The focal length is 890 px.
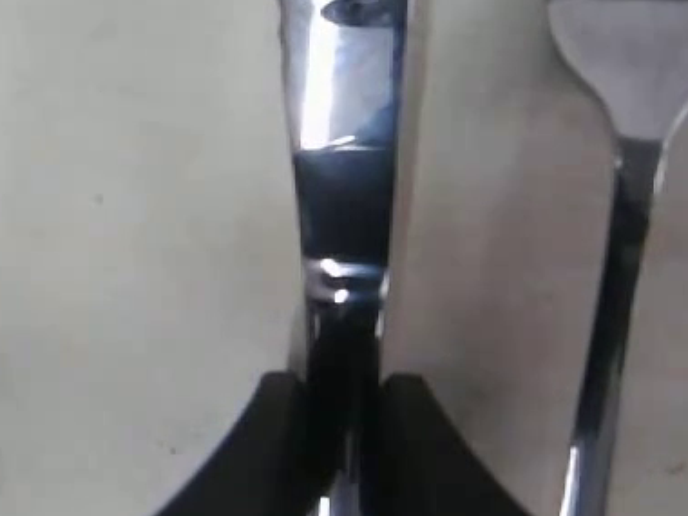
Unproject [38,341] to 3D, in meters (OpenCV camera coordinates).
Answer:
(-0.046, 0.013, 0.135)

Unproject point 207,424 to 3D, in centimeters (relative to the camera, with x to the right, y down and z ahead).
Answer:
(-2.0, 2.5, 13.5)

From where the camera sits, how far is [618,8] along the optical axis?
4.28 inches

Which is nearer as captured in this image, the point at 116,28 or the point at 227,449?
the point at 227,449

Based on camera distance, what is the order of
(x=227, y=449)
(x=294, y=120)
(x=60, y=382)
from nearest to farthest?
(x=227, y=449), (x=294, y=120), (x=60, y=382)

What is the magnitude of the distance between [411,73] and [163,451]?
6.8cm

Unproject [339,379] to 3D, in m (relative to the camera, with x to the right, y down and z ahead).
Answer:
(-0.001, 0.017, 0.124)

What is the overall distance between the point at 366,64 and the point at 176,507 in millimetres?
57

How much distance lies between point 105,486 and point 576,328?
7.5cm

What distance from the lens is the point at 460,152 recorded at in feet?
0.39

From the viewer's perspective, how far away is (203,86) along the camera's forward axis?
12.0cm

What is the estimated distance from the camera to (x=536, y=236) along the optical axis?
0.390 ft

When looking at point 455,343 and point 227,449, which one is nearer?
point 227,449

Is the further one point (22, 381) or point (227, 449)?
point (22, 381)

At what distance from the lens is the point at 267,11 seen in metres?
0.12

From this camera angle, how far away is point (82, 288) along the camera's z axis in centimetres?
13.1

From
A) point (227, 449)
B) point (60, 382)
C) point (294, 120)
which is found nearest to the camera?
point (227, 449)

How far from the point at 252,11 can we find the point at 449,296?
0.05 meters

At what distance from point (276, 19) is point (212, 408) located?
58 mm

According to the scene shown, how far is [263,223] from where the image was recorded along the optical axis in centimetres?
12.4

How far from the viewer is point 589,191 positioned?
0.381 feet

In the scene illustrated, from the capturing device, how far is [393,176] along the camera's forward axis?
11.6cm
